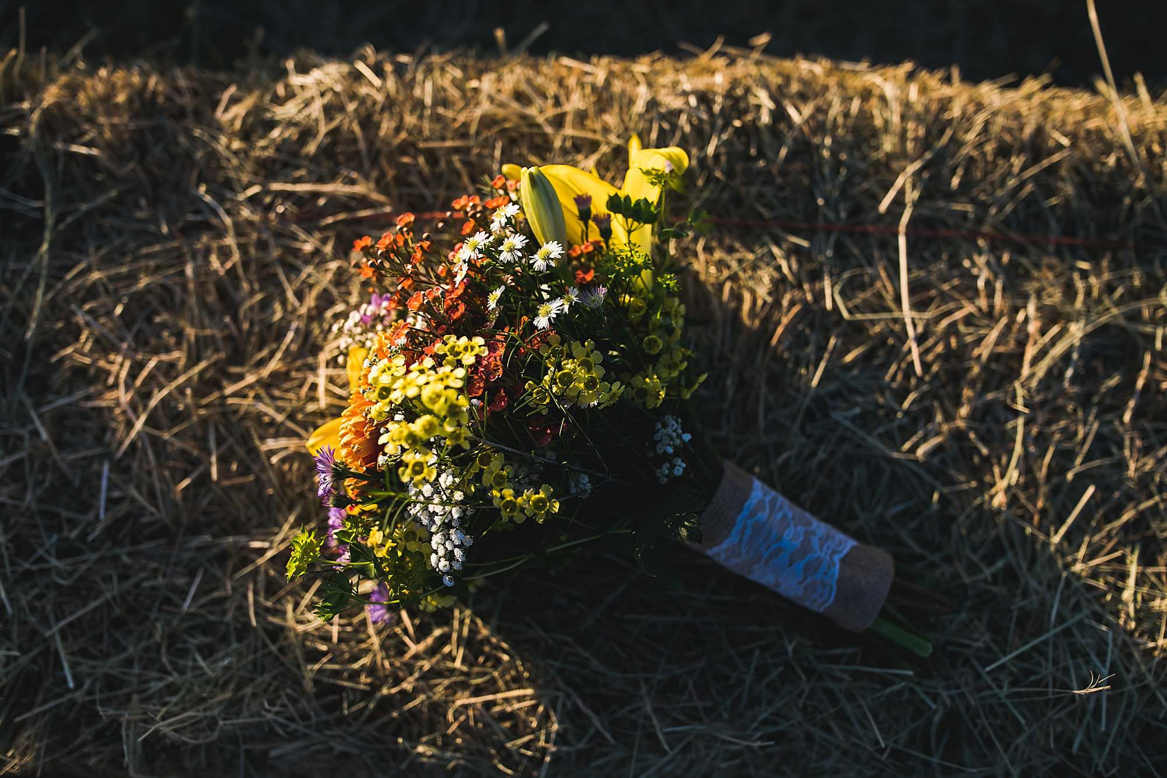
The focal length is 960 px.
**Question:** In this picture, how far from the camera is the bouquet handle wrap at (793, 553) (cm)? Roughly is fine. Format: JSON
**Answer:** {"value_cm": 65}

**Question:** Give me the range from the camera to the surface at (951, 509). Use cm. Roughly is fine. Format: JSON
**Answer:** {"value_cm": 72}

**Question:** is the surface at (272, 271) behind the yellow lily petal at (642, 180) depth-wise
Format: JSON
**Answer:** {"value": true}

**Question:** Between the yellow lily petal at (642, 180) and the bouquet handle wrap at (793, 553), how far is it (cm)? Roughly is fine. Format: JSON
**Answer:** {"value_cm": 27}

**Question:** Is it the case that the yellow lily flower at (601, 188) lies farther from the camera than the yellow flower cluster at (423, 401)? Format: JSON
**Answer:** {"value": true}

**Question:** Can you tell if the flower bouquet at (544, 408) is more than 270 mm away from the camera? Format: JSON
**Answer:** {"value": true}

